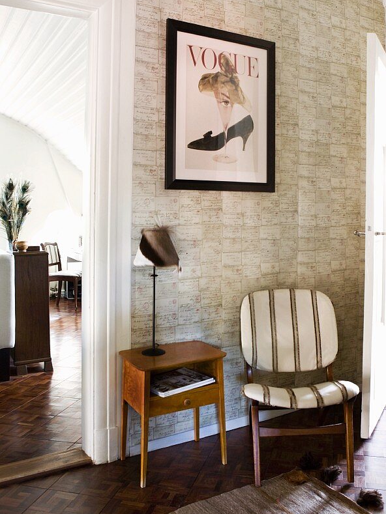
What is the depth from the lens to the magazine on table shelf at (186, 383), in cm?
264.6
